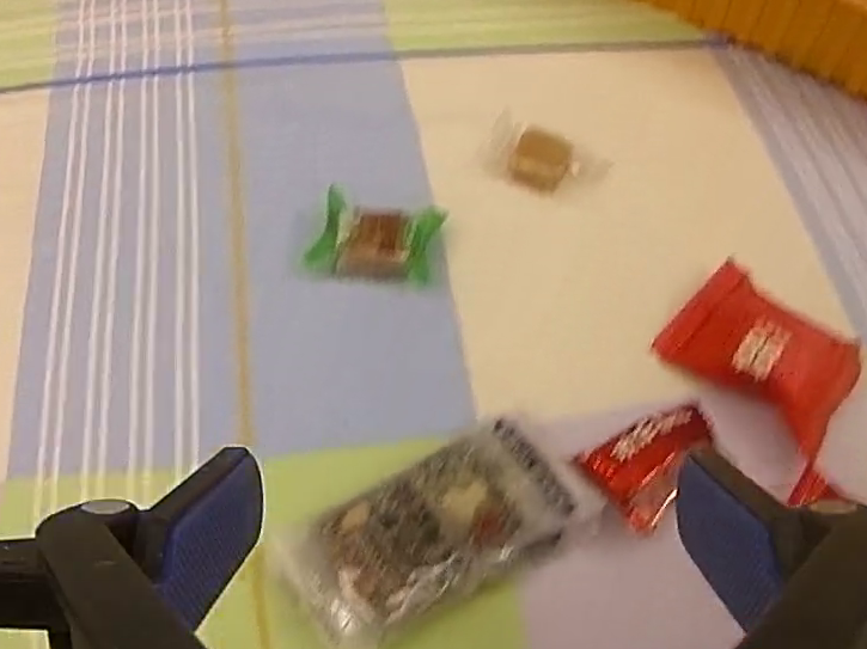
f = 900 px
Sweeping the gripper from the image's right edge toward its left edge, which object does it meet first, the green-ended candy seen at (x=373, y=243) or the larger red packet seen at (x=757, y=351)?

the larger red packet

If someone at the camera is told to take the rightmost of the two, which do they pick, the green-ended candy seen at (x=373, y=243) or the larger red packet seen at (x=757, y=351)?

the larger red packet

Is the small red wrapper seen at (x=643, y=453) farther from the right or left edge of the photo?

left

